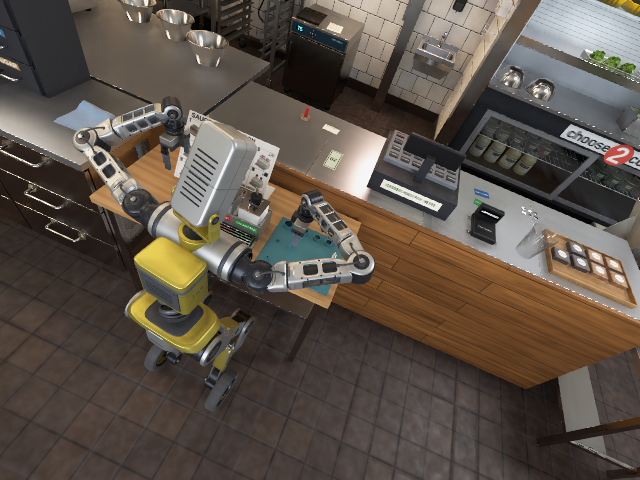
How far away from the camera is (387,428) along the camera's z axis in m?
1.806

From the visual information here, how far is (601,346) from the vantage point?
1.665 metres

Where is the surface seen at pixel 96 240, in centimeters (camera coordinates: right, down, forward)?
(-116.5, 0.3, 171.0)

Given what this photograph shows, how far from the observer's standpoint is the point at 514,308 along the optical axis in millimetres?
1686

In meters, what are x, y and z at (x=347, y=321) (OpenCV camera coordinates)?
(0.181, 0.535, 2.154)

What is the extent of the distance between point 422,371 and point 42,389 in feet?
6.636

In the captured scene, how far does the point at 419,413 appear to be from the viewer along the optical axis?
1898 millimetres

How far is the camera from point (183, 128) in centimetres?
115.1

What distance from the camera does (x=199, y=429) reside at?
5.238ft

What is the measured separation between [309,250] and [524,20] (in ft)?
8.823

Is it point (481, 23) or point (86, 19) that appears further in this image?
point (481, 23)

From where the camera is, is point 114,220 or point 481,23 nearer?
point 114,220

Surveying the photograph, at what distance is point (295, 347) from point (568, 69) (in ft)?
12.535

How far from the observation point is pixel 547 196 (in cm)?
349.2

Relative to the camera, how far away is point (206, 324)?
1.113 metres

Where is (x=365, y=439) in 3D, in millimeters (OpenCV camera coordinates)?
(242, 1061, 1745)

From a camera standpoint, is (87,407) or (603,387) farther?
(603,387)

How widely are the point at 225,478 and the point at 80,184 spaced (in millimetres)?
1454

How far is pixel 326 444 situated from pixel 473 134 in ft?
10.061

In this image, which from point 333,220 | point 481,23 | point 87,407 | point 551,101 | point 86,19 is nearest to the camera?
point 333,220

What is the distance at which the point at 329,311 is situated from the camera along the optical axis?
85.36 inches

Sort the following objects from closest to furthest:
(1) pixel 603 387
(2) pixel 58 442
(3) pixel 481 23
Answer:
(2) pixel 58 442
(1) pixel 603 387
(3) pixel 481 23

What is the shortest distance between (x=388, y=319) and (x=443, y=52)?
306.6cm
